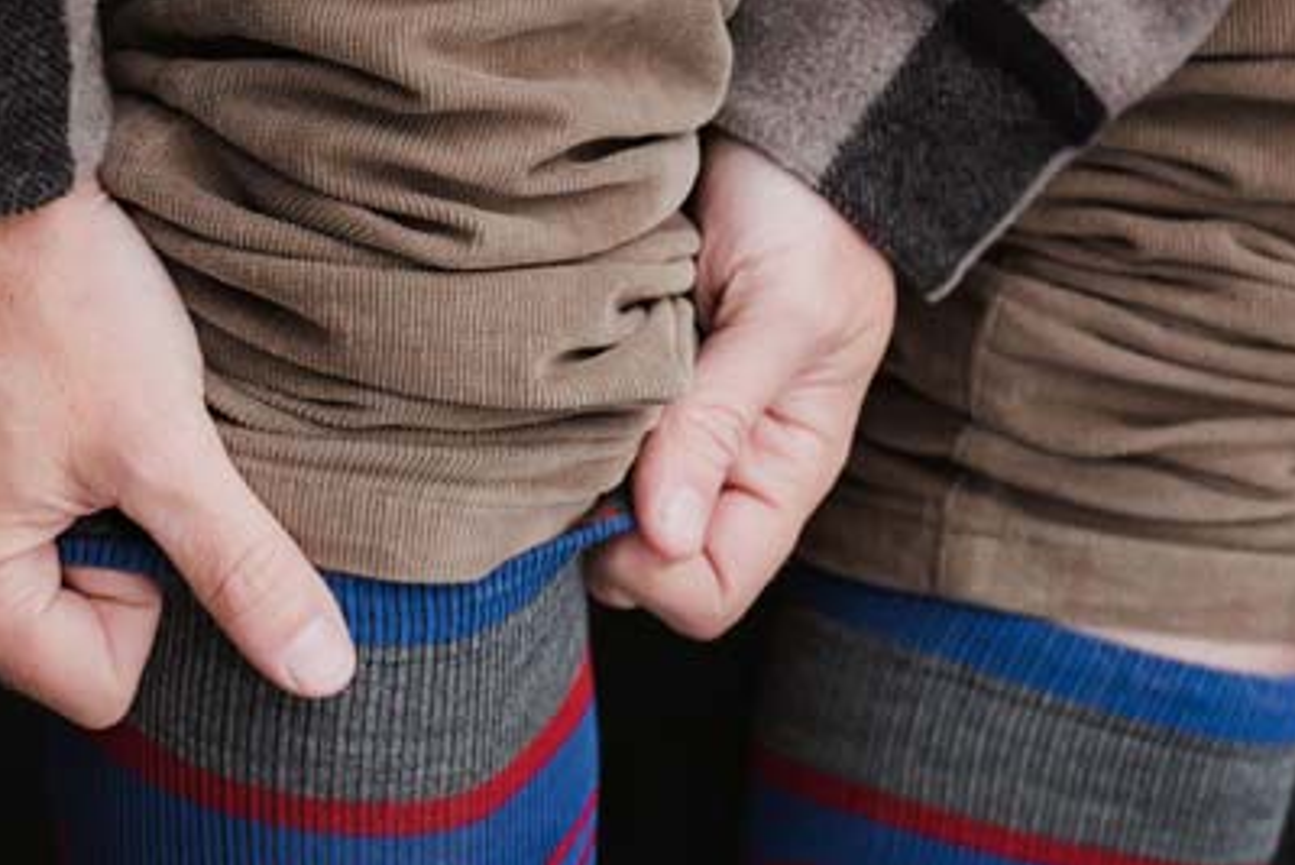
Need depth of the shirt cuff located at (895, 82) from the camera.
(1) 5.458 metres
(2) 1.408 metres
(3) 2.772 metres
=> 2
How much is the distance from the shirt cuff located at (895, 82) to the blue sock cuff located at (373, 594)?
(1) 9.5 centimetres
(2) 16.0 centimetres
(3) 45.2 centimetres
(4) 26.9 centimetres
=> 2
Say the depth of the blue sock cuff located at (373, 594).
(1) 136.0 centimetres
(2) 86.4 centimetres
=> 1
